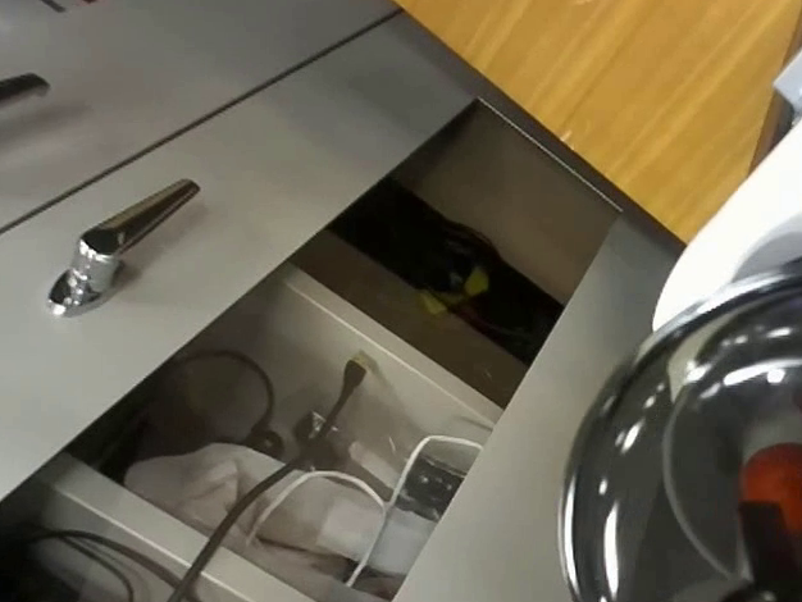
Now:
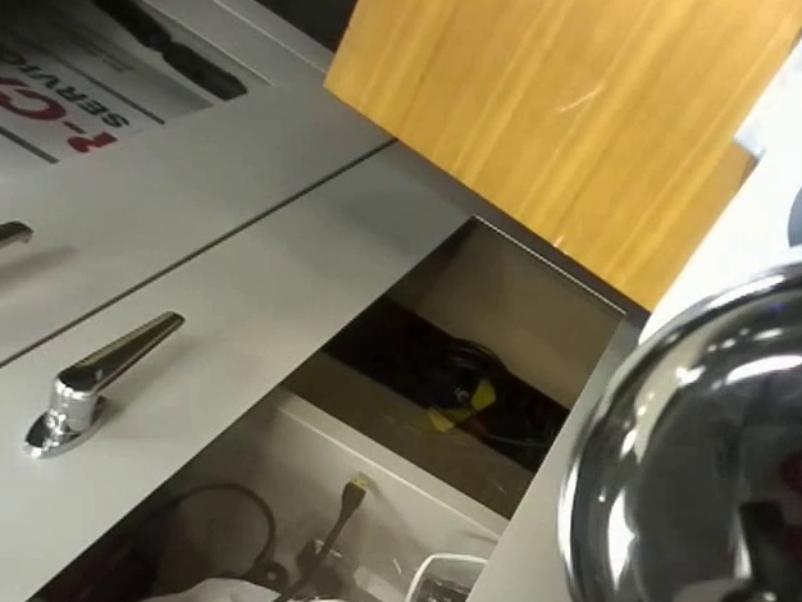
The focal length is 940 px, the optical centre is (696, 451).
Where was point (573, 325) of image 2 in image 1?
[568, 216]
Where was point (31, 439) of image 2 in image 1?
[53, 297]
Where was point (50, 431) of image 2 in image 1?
[71, 289]
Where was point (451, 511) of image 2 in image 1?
[447, 395]
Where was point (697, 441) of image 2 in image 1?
moved
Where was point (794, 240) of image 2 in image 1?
out of view
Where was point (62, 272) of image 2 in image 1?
[76, 129]
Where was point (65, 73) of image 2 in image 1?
out of view
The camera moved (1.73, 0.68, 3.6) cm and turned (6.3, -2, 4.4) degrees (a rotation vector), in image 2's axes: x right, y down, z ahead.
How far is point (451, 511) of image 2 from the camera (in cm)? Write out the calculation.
Same point in image 1: (447, 395)
Lens distortion: small
With the camera's turn undone = (447, 395) rotated by (-6.3, 2, -4.4) degrees = (482, 516)
Shift in x = 482 - 451 = 31 px
Pixels from centre = 482 - 696 = -214 px
Depth = (focal length · move right - pixels from centre · move ahead) / shift = (940 · 1.73 - (-214) · 3.6) / 31 = (1626.2 - (-770.4)) / 31 = 2396.6 / 31 = 77.3 cm
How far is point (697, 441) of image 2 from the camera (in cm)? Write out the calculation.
Same point in image 1: it moved, so can't triangulate
Depth by eye ≈ 17.7 cm
